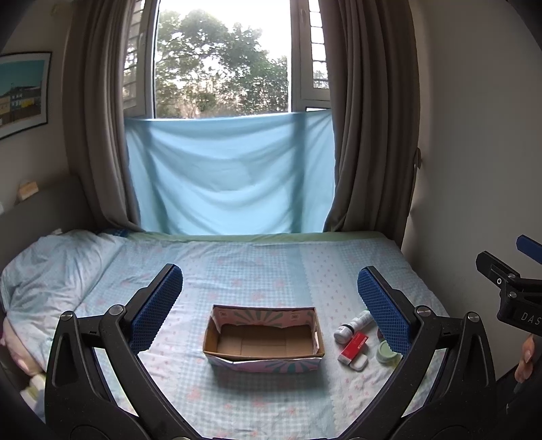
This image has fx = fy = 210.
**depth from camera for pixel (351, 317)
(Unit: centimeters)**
61.5 cm

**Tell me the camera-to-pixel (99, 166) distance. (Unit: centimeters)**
84.2 cm

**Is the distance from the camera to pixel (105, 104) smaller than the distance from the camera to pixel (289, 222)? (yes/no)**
yes

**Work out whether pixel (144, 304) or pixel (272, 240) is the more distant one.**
pixel (272, 240)

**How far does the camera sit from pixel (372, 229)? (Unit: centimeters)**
113.5 cm

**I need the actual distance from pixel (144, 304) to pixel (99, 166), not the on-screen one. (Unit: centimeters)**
120.7 cm

